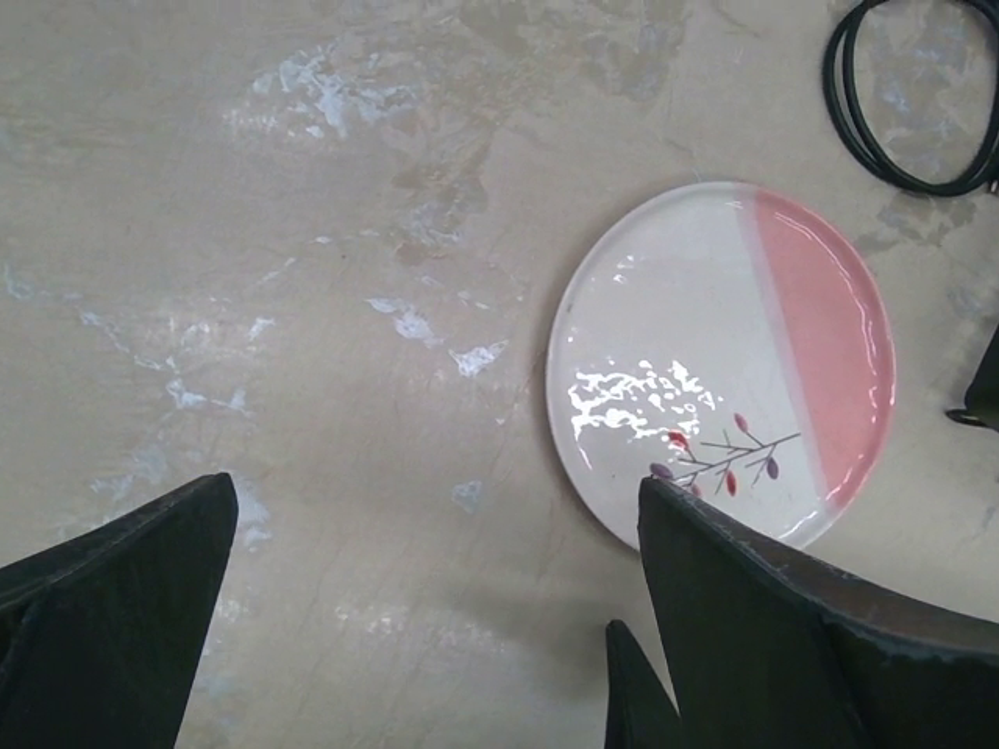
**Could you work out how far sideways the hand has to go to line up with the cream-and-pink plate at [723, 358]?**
15.0 centimeters right.

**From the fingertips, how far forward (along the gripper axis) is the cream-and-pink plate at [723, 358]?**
17.7 centimeters.

